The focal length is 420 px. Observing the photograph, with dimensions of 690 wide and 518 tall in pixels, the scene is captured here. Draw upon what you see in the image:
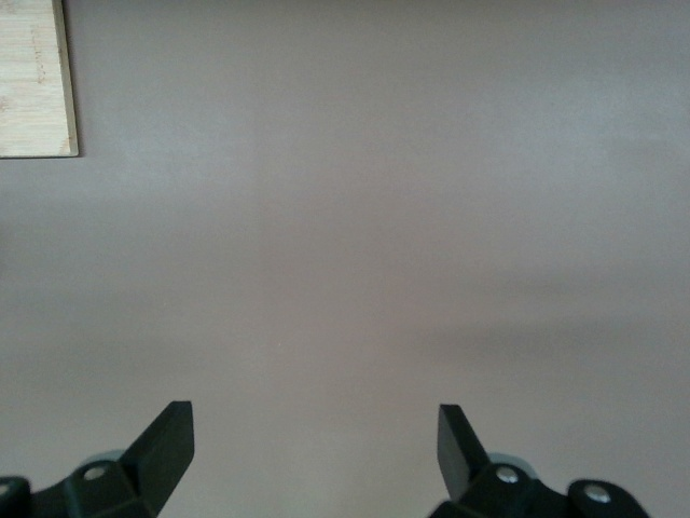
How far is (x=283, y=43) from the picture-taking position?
524 millimetres

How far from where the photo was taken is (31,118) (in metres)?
0.531

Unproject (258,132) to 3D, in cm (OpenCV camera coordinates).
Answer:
(-11.7, -16.7, 54.2)

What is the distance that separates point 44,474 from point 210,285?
0.399m

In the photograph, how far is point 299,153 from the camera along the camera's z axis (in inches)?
21.48

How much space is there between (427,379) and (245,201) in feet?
1.159

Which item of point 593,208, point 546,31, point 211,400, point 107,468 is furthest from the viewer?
point 211,400

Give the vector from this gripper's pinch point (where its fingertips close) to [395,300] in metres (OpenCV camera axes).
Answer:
(0.076, -0.005, 0.411)

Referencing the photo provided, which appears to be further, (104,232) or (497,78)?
(104,232)

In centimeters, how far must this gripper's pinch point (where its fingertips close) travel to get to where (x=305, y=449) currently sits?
50.2

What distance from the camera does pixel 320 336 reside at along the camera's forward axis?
0.585m

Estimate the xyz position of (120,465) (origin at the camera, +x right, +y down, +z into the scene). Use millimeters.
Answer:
(-63, 57, 115)

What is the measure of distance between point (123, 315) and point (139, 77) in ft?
1.058

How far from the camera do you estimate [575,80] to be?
52.5 cm

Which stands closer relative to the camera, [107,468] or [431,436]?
[107,468]

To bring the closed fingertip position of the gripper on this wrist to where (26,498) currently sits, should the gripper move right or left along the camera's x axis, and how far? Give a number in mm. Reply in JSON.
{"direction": "left", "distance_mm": 67}

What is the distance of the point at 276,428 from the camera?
0.609m

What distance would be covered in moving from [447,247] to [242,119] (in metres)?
0.319

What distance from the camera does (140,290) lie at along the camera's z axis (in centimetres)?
57.9

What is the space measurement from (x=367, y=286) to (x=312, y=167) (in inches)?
6.89

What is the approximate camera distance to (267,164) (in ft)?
1.800

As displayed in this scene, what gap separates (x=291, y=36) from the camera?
523 millimetres

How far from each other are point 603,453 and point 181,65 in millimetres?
796

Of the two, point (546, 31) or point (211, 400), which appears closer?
point (546, 31)

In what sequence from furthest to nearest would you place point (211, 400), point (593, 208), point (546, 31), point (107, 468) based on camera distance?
1. point (211, 400)
2. point (593, 208)
3. point (546, 31)
4. point (107, 468)

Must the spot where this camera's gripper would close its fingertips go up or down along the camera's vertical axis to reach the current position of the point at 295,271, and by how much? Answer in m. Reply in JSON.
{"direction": "up", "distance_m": 0.045}

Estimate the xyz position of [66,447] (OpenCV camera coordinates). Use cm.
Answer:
(-42.2, 28.0, 62.0)
